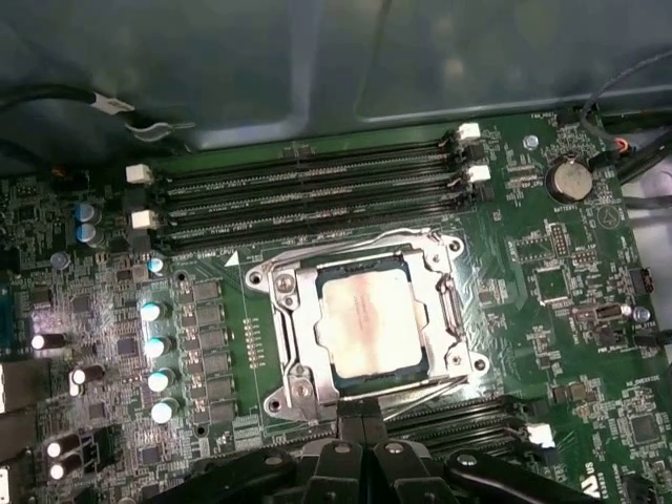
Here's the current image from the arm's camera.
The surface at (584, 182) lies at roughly 20.5 cm from the camera.
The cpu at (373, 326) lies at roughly 18.1 cm from the camera.
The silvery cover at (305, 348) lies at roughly 17.9 cm from the camera.
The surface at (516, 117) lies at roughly 21.3 cm from the camera.
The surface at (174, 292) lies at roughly 18.2 cm from the camera.
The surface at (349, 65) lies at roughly 15.2 cm from the camera.
